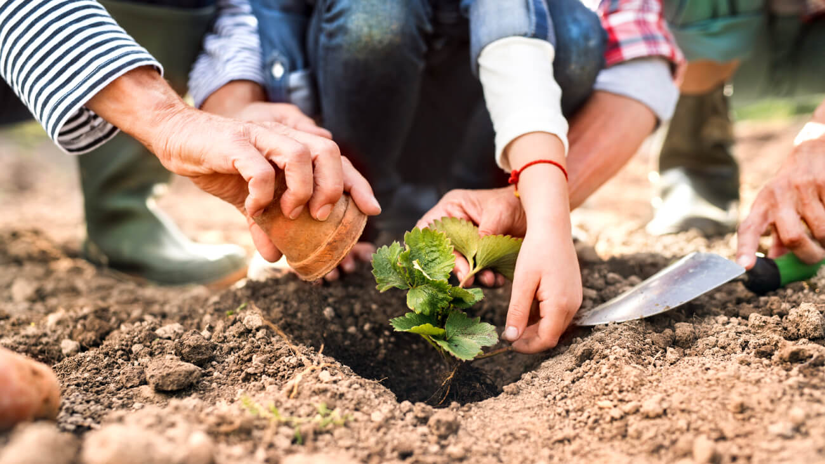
**Question:** What length does the red string bracelet at pixel 538,161 have?
**Answer:** 47 millimetres

**Question:** Would a 50 millimetres slot accommodate the terracotta pot at pixel 313,235 widthwise? Reply YES or NO.
**Answer:** NO

**Question:** The red string bracelet at pixel 538,161 or the rubber boot at pixel 698,170: which one is nearer the camera?
**Answer:** The red string bracelet

**Question:** I need the actual distance from the rubber boot at pixel 698,170 to the terracotta pot at pixel 313,235, not the on-screen one.
**Answer:** 700 millimetres

**Question:** Measure the width of the rubber boot at pixel 698,170 from the image.
**Answer:** 115 millimetres

**Question:** For my lab report, what is the width of the white sleeve cuff at pixel 521,90?
**Answer:** 65 millimetres

**Question:** depth of the terracotta pot at pixel 313,235
**Answer:** 596 millimetres

**Question:** Need to know how long the small stone at pixel 172,374 is before moving on.
**Answer:** 40 millimetres

